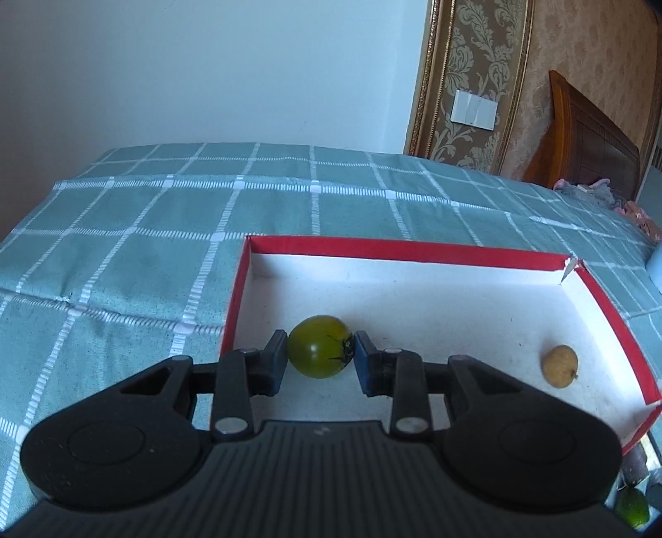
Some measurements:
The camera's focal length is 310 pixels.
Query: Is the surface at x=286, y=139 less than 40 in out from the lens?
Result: Yes
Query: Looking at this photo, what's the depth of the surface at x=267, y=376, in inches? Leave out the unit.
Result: 3.8
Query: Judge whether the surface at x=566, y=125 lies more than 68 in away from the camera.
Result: No
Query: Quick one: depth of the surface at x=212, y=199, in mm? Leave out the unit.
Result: 317
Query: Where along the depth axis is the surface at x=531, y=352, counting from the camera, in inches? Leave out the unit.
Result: 7.3
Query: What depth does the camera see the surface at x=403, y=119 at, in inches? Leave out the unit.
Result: 27.0
